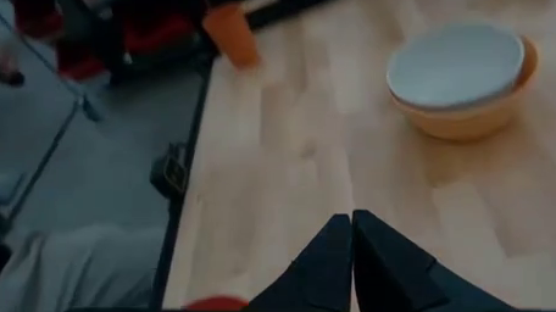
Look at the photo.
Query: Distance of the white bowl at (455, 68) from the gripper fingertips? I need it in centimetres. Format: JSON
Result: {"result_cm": 42.1}
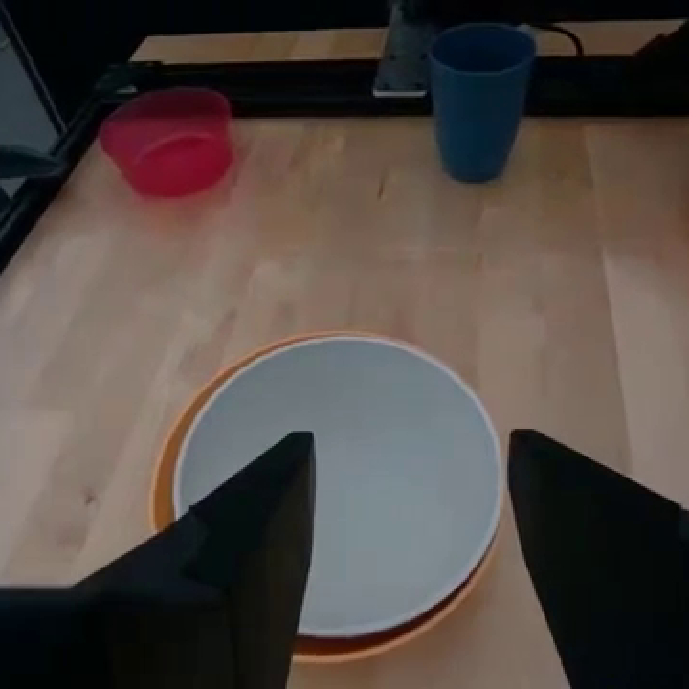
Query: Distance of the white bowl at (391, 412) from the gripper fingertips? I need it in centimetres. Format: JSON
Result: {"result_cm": 20.9}
